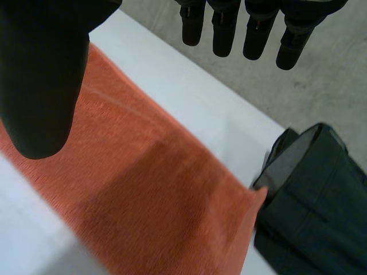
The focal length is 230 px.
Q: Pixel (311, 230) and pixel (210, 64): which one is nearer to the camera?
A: Comparing pixel (311, 230) with pixel (210, 64), the nearer to the camera is pixel (311, 230).
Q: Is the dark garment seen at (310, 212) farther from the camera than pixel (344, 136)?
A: no
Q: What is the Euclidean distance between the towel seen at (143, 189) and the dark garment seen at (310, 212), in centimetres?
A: A string stretched from the towel seen at (143, 189) to the dark garment seen at (310, 212) would measure 18.1 cm.
